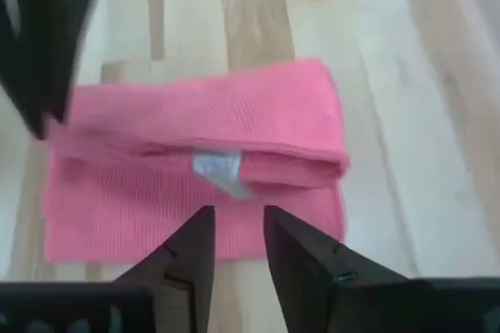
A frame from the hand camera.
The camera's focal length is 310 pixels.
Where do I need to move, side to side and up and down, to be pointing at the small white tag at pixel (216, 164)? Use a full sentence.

To line the gripper up with the small white tag at pixel (216, 164), it should move 0.8 centimetres left and 0.9 centimetres up.

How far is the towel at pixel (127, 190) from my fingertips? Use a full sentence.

Distance from the claw tips to the towel at pixel (127, 190) is estimated at 8.9 centimetres.

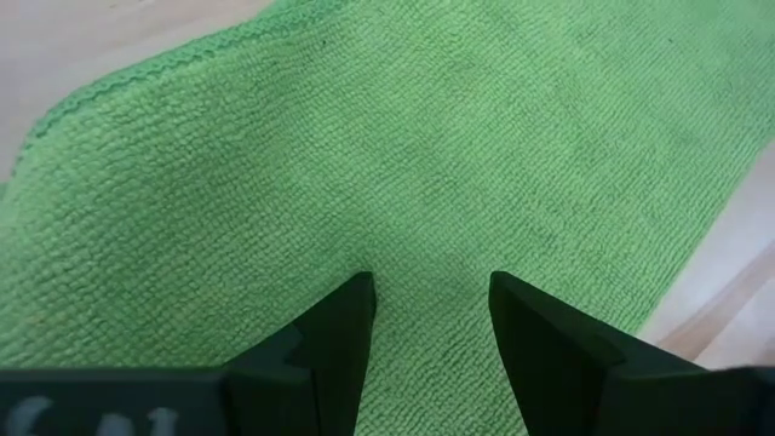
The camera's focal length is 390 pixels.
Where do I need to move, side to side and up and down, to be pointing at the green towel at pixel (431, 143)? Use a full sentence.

To line the gripper up with the green towel at pixel (431, 143), it should move 0.3 centimetres right and 3.6 centimetres up.

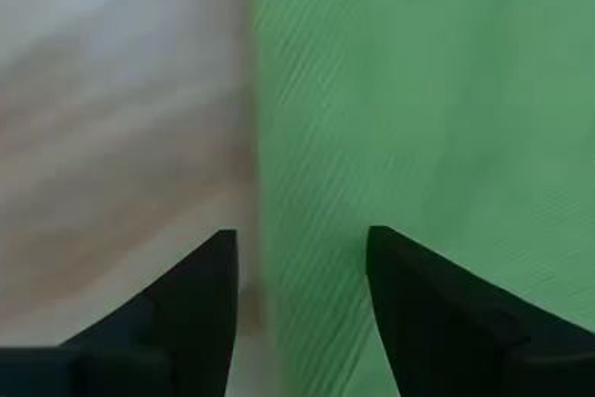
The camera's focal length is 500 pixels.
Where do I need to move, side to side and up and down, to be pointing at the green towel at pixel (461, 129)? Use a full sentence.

To line the gripper up with the green towel at pixel (461, 129), it should move 4.8 centimetres right and 1.8 centimetres up.

